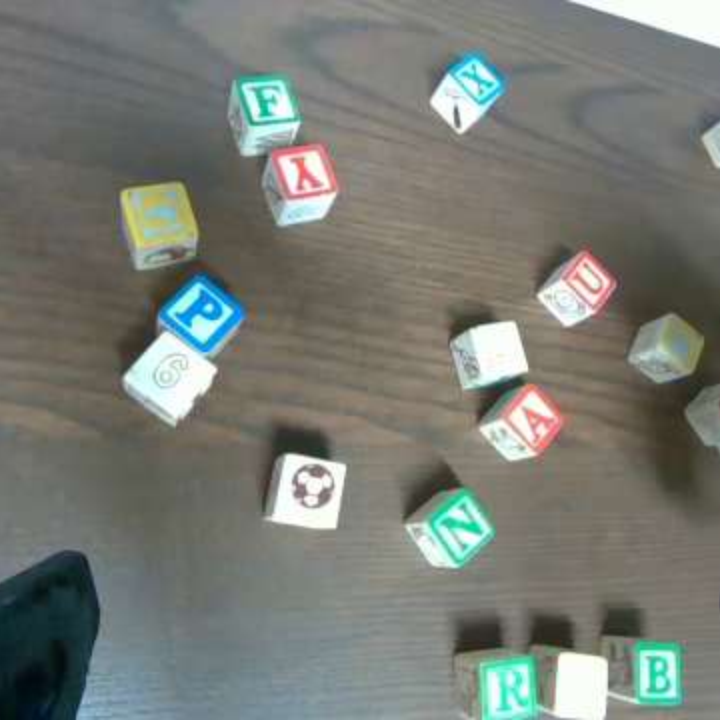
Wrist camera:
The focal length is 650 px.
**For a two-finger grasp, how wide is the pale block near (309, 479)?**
Maybe 3 centimeters.

